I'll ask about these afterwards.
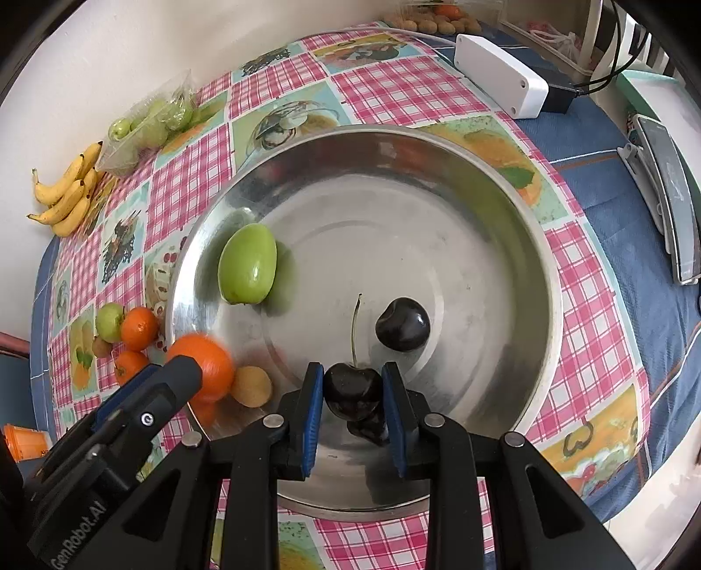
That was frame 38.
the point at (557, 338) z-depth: 99 mm
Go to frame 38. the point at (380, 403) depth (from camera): 118 mm
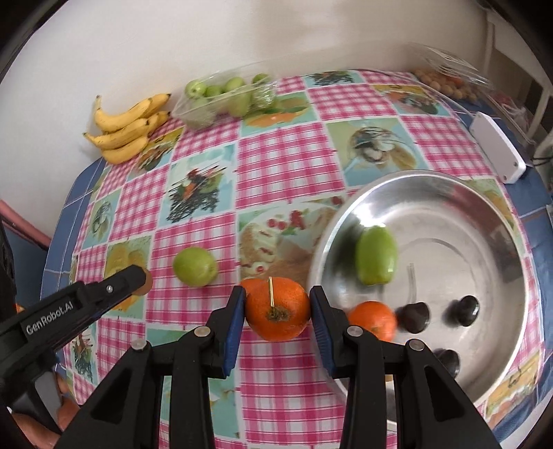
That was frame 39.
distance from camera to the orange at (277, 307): 102 mm
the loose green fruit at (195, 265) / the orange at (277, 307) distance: 109 mm
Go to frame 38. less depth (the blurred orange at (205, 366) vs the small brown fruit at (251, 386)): the blurred orange
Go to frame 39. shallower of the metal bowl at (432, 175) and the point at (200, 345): the point at (200, 345)
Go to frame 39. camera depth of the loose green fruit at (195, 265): 182 mm
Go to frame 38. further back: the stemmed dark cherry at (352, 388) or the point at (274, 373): the point at (274, 373)
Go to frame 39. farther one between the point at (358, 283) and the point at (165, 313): the point at (165, 313)
